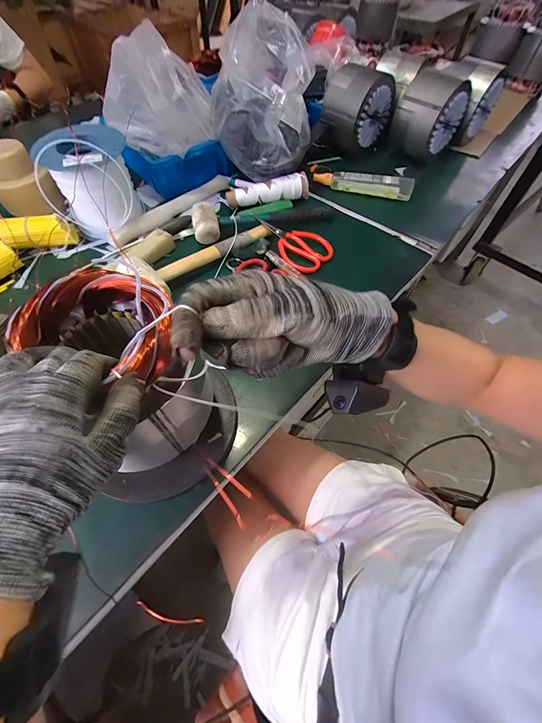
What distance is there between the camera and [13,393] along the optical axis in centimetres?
18.2

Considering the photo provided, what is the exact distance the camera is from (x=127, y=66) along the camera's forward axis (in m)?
0.510

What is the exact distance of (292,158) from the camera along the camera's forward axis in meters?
0.585

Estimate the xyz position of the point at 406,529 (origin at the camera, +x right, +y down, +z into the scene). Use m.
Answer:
(0.200, 0.249, 0.445)

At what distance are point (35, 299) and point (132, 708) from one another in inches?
40.18

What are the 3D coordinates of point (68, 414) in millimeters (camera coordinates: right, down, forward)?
(-118, 31, 175)

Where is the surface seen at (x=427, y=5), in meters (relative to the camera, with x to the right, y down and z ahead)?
(0.818, -1.867, 1.571)

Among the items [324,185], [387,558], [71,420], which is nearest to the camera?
[71,420]

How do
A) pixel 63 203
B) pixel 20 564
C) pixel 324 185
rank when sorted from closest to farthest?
pixel 20 564 → pixel 63 203 → pixel 324 185

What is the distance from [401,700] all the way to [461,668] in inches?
2.04

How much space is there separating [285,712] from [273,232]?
2.279ft

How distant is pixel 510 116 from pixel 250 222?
3.939 ft

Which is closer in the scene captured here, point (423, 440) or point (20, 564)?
point (20, 564)

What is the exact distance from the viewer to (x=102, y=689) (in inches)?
28.56

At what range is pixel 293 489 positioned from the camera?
56.8 centimetres

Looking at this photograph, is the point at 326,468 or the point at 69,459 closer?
the point at 69,459

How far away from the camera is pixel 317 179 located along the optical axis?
2.198ft

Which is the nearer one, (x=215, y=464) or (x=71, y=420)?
(x=71, y=420)

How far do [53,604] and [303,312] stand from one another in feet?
0.738

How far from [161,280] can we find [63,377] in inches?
13.11

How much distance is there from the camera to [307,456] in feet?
1.895

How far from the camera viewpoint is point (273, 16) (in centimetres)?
50.0

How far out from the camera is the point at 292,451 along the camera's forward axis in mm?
580
